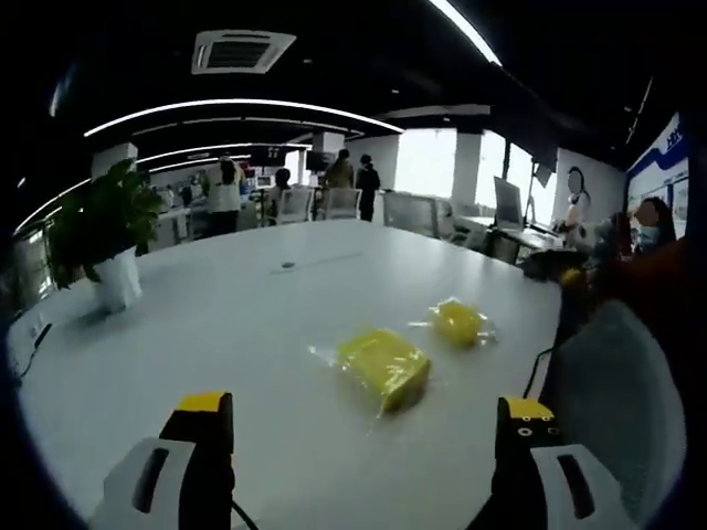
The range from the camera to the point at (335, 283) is 48.4 cm.
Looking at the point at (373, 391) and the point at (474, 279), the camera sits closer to the point at (373, 391).
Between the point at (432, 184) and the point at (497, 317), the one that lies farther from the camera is the point at (432, 184).
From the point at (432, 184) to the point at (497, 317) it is 447.3 cm.
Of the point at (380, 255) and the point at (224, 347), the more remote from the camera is the point at (380, 255).
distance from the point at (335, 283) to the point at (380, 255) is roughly 23.5 cm
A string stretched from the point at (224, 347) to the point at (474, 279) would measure 58.2 cm.
